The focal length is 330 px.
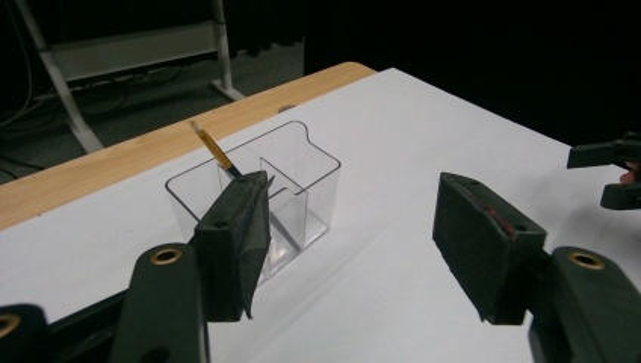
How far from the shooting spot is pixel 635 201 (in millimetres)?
273

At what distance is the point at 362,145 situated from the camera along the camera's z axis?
0.450 m

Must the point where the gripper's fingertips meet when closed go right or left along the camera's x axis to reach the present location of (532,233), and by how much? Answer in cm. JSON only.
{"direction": "right", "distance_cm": 3.4}

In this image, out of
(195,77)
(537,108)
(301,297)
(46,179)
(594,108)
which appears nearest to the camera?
(301,297)

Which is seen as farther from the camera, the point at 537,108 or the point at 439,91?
the point at 537,108

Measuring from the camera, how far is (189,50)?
164.2 centimetres

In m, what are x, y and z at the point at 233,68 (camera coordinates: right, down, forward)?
(-0.564, -0.732, 2.118)

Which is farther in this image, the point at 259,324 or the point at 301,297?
the point at 301,297

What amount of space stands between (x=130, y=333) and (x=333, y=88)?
59.5 centimetres

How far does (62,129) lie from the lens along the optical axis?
1.533 m

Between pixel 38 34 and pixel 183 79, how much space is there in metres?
0.781

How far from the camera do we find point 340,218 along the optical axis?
35.0 centimetres

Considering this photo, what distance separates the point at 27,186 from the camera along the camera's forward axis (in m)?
0.371

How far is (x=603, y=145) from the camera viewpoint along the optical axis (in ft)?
1.061

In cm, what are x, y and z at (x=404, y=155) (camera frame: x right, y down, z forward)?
(11.3, -3.6, 44.2)

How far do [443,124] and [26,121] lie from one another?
1.911m

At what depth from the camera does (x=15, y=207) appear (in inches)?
13.70

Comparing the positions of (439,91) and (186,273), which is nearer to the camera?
(186,273)

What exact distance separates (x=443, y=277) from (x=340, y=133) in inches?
9.43

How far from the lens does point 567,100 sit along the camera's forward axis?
0.717m

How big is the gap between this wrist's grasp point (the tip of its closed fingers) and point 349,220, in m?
0.239

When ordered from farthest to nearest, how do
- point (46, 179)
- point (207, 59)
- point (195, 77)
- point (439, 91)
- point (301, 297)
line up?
point (207, 59) → point (195, 77) → point (439, 91) → point (46, 179) → point (301, 297)

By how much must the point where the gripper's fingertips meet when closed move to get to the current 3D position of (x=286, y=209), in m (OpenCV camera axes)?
(-0.035, 0.013, 0.135)

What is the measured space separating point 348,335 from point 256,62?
220.6 cm

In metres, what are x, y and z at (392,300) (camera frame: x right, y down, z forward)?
(0.063, 0.103, 0.286)

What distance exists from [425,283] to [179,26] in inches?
67.30

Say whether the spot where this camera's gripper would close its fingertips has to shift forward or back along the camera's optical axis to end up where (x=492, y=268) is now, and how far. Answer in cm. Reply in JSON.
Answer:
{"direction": "back", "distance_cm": 4.1}
